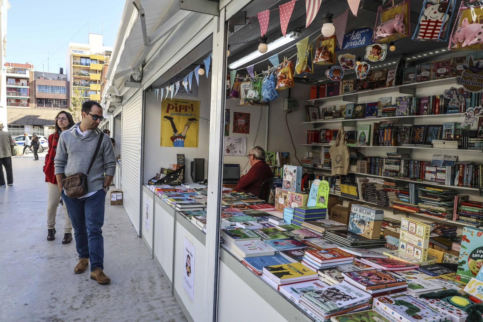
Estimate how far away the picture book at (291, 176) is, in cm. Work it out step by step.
Opposite edges: (292, 165), (292, 191)
True span: about 24.2 cm
Span in pixels = 191 - 165 = 26 px
Focal length: about 310 px
Depth = focal length * true span / span in pixels = 310 * 24.2 / 26 = 288.5 cm
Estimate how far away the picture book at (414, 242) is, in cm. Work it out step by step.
Opposite edges: (414, 220), (414, 258)
True span: about 20.5 cm
Span in pixels = 258 - 220 = 38 px
Depth = focal length * true span / span in pixels = 310 * 20.5 / 38 = 167.2 cm
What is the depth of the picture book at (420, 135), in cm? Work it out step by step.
Opposite edges: (418, 124), (418, 144)
True span: about 27.9 cm
Span in pixels = 144 - 124 = 20 px
Depth = focal length * true span / span in pixels = 310 * 27.9 / 20 = 432.4 cm
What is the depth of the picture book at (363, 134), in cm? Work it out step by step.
Opposite edges: (364, 124), (363, 143)
True span: about 33.8 cm
Span in pixels = sqrt((364 - 363)^2 + (143 - 124)^2) = 19 px
Depth = focal length * true span / span in pixels = 310 * 33.8 / 19 = 551.5 cm
